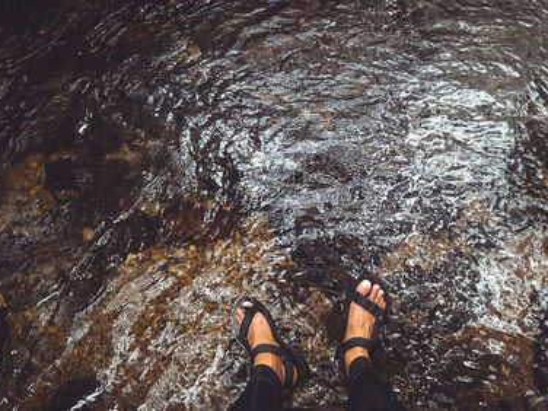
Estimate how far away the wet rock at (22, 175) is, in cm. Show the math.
Endpoints: (5, 174), (44, 174)
Actual span: about 29.0 cm
Span in the image = 44 - 5 = 39 px
Focal length: about 340 px
Depth = focal length * actual span / span in the image = 340 * 29.0 / 39 = 252.8 cm
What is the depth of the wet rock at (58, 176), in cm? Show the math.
Endpoints: (44, 177), (76, 177)
Actual span: about 23.6 cm
Span in the image = 76 - 44 = 32 px
Depth = focal length * actual span / span in the image = 340 * 23.6 / 32 = 250.8 cm
